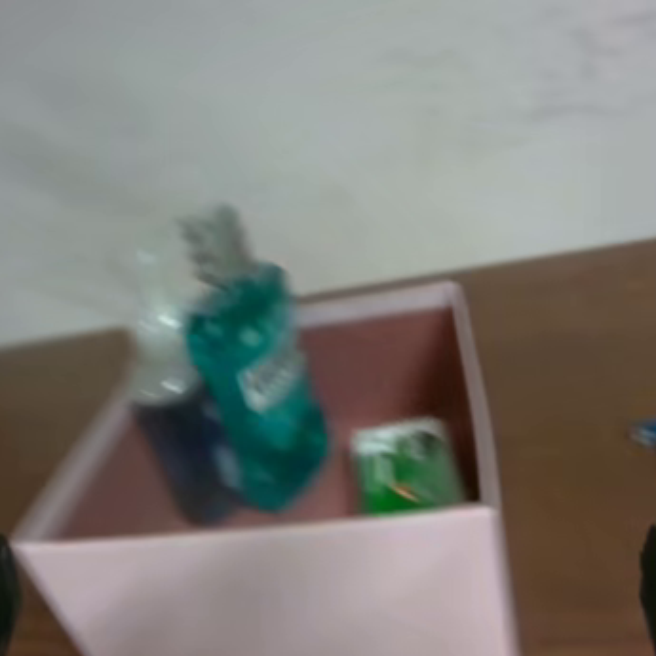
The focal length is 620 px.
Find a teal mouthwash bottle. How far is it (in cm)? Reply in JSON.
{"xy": [240, 331], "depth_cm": 31.4}
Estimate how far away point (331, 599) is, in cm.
23.9
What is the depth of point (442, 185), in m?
0.577
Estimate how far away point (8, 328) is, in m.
0.718
